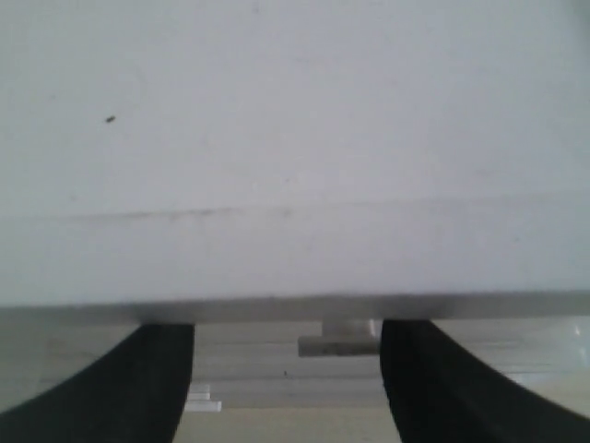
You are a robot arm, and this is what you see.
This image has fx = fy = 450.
Give the depth of the spot at [433, 391] relative to the camera. (Unit: centimetres) Format: JSON Answer: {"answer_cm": 8.4}
What's the depth to the spot at [412, 376] (centimetres)? Format: JSON Answer: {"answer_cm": 9.5}
How far does the camera sit from the spot at [430, 359] (centimetres)? Format: JSON Answer: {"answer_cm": 8.7}
